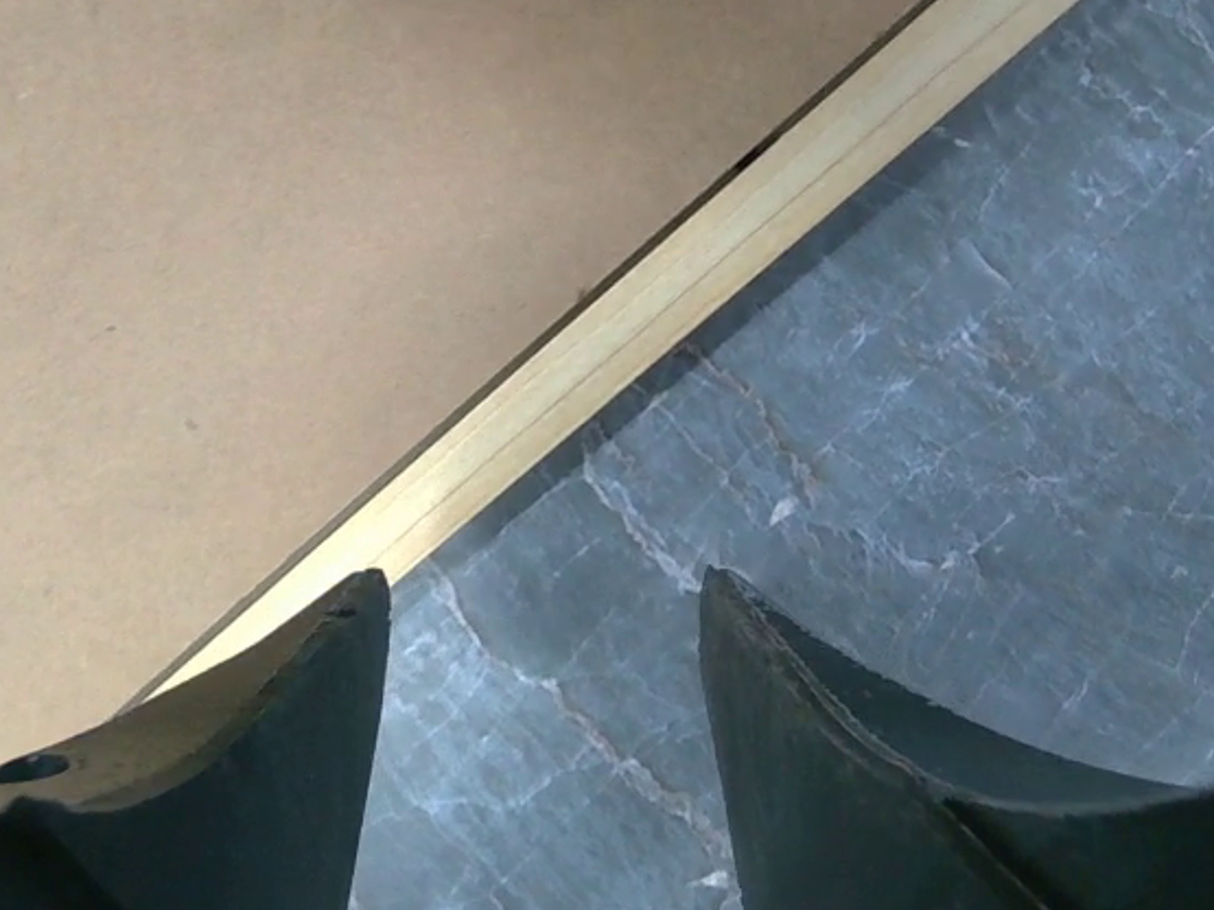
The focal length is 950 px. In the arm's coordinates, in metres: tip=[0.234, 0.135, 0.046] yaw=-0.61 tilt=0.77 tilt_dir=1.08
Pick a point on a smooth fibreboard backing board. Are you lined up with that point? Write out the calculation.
Smooth fibreboard backing board: at (106, 235)
Where the gripper would land if lowered straight down: (566, 543)
Error right in the picture: about -0.086 m
Error up in the picture: about 0.060 m
Picture right, in the arm's axes = (cos(yaw), sin(yaw)) = (cos(-0.61), sin(-0.61)) = (0.820, -0.573)
Picture up, in the arm's axes = (-sin(yaw), cos(yaw)) = (0.573, 0.820)
Move = error right * picture right + error up * picture up = -0.086 * (0.820, -0.573) + 0.060 * (0.573, 0.820) = (-0.036, 0.098) m
Goal = tip + move = (0.234, 0.135) + (-0.036, 0.098) = (0.198, 0.233) m
Distance to move = sqrt((-0.036)^2 + 0.098^2) = 0.104 m
Lined up (within 0.02 m)? 0.104 >= 0.02, so no
